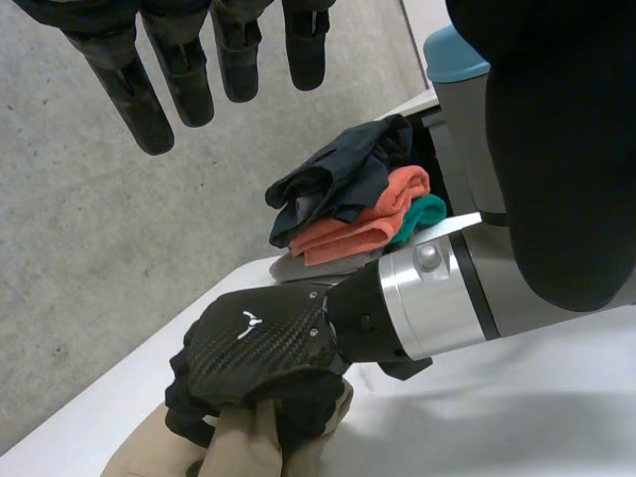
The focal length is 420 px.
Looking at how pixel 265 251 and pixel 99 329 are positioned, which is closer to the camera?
pixel 99 329

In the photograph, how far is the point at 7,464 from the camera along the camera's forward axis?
0.535 m

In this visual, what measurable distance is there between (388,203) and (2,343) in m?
0.583

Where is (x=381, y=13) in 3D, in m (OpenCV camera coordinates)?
(0.312, -1.111, 2.053)

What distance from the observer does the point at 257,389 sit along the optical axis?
0.232 meters

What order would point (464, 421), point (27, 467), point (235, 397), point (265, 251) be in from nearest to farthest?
point (235, 397)
point (464, 421)
point (27, 467)
point (265, 251)

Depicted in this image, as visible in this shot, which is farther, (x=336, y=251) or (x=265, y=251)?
(x=265, y=251)

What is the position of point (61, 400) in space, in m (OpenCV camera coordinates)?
(-0.397, 0.251, 0.640)

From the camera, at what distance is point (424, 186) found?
0.656m

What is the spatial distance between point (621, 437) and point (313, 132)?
4.137 feet

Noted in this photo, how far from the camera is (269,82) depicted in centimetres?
124.5

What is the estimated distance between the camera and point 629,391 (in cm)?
28.3

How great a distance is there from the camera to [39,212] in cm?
66.3

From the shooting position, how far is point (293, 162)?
1.273 meters

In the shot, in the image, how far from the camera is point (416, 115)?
1.578 meters

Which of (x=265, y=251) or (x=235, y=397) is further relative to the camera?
(x=265, y=251)

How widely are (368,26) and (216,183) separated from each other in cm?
134.0

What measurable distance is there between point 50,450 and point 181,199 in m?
0.519

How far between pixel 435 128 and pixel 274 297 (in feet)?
4.564

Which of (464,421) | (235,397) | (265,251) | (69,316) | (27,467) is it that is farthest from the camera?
(265,251)

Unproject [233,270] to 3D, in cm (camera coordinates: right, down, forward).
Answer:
(-20.0, 7.7, 99.0)

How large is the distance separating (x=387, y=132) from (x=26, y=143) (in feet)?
1.891

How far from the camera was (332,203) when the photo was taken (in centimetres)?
58.4
